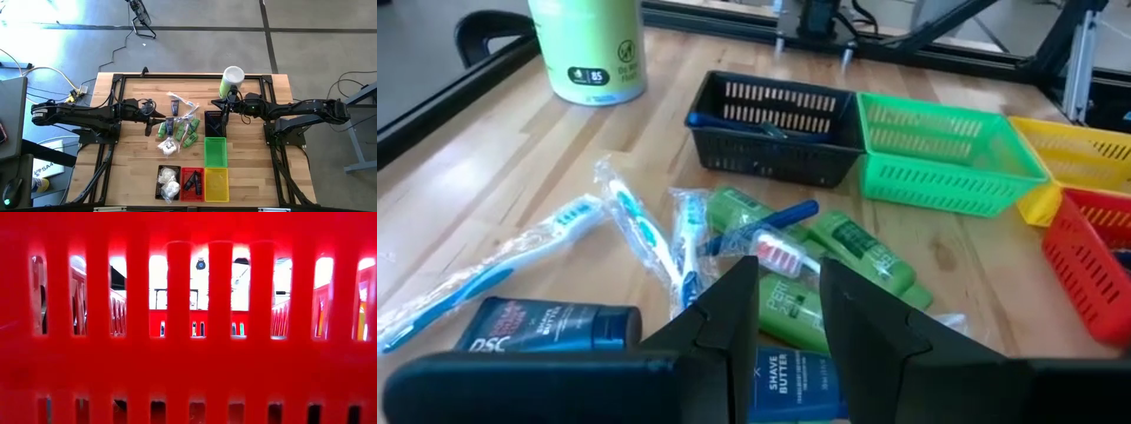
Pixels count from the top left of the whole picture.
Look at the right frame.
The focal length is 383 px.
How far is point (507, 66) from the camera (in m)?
0.446
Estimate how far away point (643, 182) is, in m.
0.338
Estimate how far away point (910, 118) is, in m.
0.395
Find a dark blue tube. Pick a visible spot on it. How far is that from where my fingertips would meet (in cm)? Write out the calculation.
Where the fingertips would meet: pixel (791, 281), depth ≈ 11.0 cm
Dark blue tube: pixel (554, 328), depth ≈ 21.3 cm
Forward = object depth - fingertip depth = 21.3 - 11.0 = 10.3 cm
Right of the fingertips ≈ -12.4 cm
Down from the fingertips ≈ 4.5 cm
Straight-line distance = √(forward² + right² + down²) = √(10.3² + (-12.4)² + 4.5²) = 16.7 cm
